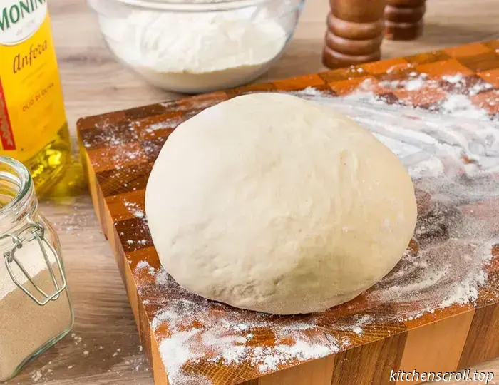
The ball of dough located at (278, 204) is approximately 19.5 cm in width.
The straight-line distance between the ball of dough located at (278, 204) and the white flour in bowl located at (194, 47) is 29.3 cm.
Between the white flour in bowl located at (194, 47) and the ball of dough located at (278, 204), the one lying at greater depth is the white flour in bowl.
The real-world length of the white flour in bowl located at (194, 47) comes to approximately 17.4 cm.
